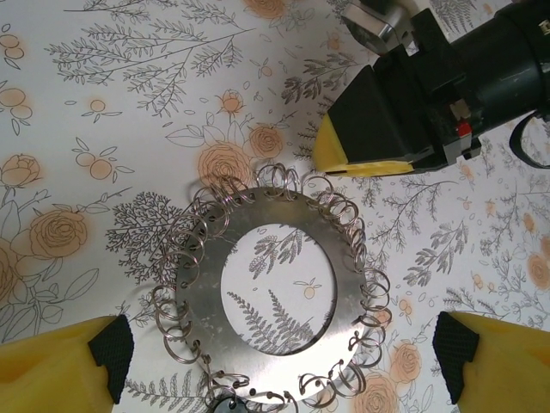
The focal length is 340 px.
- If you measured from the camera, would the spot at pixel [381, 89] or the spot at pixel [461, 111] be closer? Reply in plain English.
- I'd say the spot at pixel [461, 111].
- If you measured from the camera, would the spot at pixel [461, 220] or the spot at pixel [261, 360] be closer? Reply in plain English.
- I'd say the spot at pixel [261, 360].
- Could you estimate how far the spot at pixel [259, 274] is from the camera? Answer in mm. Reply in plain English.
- About 223mm.
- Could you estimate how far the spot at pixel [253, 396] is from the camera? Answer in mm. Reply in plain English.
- Depth: 198mm.
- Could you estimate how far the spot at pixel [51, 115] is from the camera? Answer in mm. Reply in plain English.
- The camera is 194mm from the spot at pixel [51, 115].
